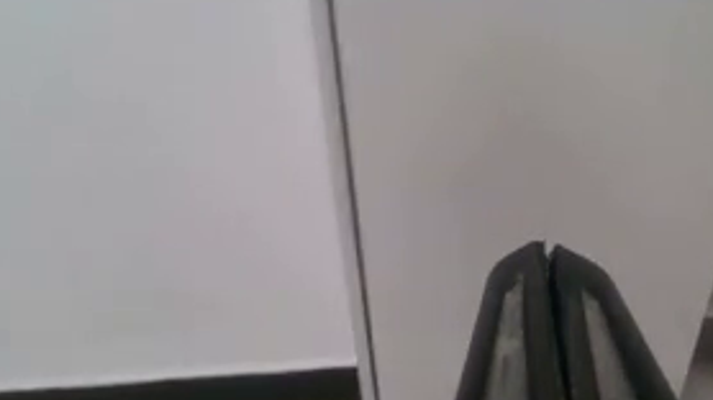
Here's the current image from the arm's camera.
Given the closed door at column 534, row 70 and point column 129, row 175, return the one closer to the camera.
The closed door at column 534, row 70 is nearer the lens.
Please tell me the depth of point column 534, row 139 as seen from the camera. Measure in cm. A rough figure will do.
48 cm or so.
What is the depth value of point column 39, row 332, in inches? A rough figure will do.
39 in, roughly.
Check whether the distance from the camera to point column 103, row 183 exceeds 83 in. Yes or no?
No.
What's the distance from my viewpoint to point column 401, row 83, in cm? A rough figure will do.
Roughly 45 cm from the viewpoint.
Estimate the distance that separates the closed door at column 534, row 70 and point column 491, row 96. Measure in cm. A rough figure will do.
The distance is about 3 cm.
